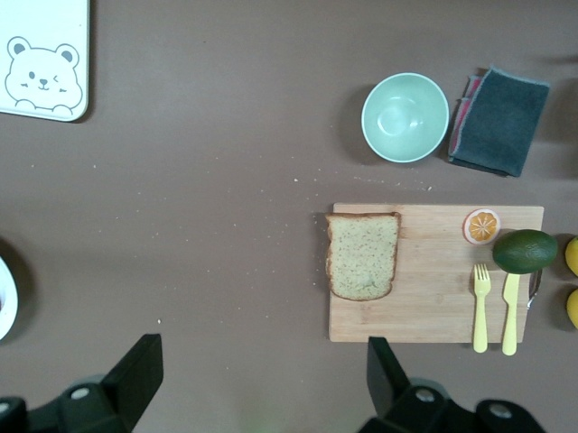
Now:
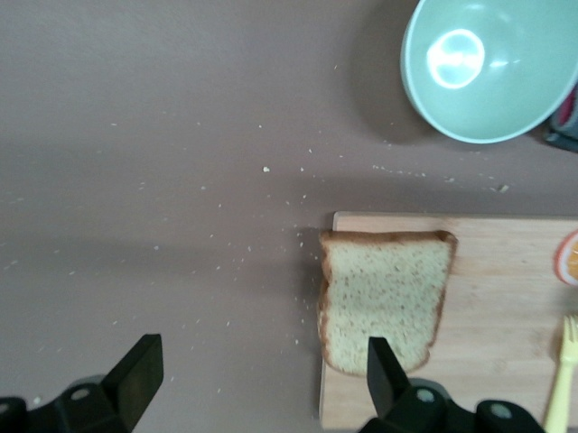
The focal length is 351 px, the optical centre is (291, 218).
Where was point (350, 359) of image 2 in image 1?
[345, 288]
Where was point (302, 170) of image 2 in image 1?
[315, 180]
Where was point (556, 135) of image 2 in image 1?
[452, 158]
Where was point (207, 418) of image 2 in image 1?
[259, 335]
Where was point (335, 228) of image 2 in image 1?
[334, 211]
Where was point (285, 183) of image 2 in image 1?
[306, 187]
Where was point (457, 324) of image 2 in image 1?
[409, 270]
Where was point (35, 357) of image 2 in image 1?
[161, 292]
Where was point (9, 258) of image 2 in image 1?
[155, 231]
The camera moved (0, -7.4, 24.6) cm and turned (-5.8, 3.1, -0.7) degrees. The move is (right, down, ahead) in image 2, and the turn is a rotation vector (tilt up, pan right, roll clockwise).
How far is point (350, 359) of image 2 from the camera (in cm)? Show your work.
Same point in image 1: (345, 288)
Lens distortion: small
With the camera's turn undone = (345, 288) rotated by (5.8, -3.1, 0.7) degrees = (324, 252)
Shift in y = 252 − 359 = -107 px
Pixels from centre = 252 − 218 = 34 px
Depth = (focal length × move down − pixels from centre × move ahead) ÷ shift = (351 × (-7.4) − 34 × 24.6) ÷ (-107) = (-2597.4 − 836.4) ÷ (-107) = -3433.8 ÷ (-107) = 32.1 cm
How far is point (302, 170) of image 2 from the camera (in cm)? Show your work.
Same point in image 1: (315, 180)
Lens distortion: small
With the camera's turn undone = (315, 180) rotated by (5.8, -3.1, 0.7) degrees = (297, 144)
Shift in y = 144 − 170 = -26 px
Pixels from centre = 144 − 218 = -74 px
Depth = (focal length × move down − pixels from centre × move ahead) ÷ shift = (351 × (-7.4) − (-74) × 24.6) ÷ (-26) = (-2597.4 − (-1820.4)) ÷ (-26) = -777 ÷ (-26) = 29.9 cm
